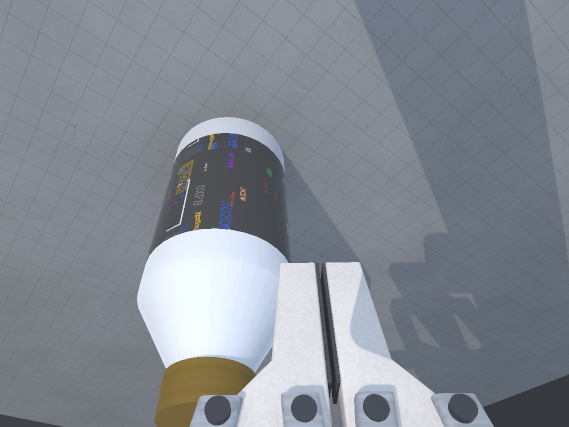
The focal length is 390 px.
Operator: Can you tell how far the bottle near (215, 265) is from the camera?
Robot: Looks like 12.6 centimetres.
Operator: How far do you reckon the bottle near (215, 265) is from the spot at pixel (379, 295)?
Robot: It's about 20.3 centimetres.
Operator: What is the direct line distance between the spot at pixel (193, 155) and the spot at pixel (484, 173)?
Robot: Around 16.1 centimetres, point to point.
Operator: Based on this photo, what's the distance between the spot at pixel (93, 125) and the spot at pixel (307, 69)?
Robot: Roughly 10.8 centimetres.
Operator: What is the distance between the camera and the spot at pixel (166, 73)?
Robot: 17.7 centimetres or so.
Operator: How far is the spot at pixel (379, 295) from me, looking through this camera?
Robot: Depth: 30.1 centimetres.
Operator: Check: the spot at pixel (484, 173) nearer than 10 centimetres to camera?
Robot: No.
